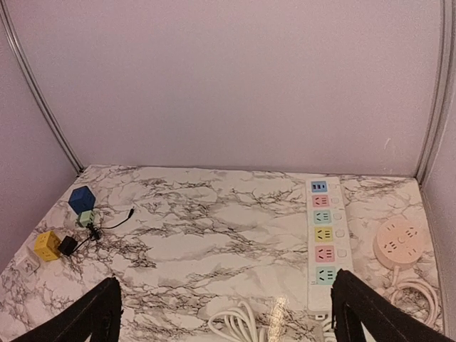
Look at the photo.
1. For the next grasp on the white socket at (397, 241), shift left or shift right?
right
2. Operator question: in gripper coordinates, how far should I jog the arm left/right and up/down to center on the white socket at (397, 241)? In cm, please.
right: 31.6, down: 18.4
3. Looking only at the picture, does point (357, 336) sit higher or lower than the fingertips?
lower
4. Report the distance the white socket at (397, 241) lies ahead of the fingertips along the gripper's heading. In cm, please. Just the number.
19.5
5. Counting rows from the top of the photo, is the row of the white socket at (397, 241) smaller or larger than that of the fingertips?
smaller
